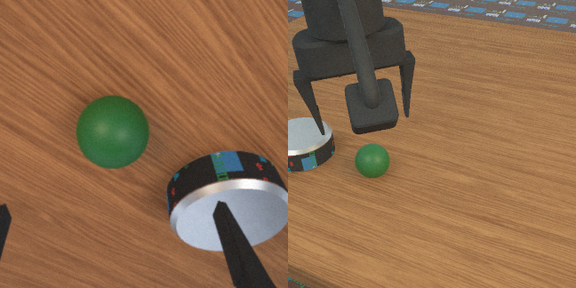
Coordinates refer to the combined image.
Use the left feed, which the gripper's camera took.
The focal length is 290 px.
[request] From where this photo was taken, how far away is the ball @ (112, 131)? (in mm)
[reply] About 149 mm
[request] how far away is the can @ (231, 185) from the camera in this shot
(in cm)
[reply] About 18.8 cm
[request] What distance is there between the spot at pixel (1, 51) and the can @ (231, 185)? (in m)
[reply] About 0.157 m
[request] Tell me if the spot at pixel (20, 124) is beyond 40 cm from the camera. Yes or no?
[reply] No
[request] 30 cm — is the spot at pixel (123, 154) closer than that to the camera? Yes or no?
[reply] Yes
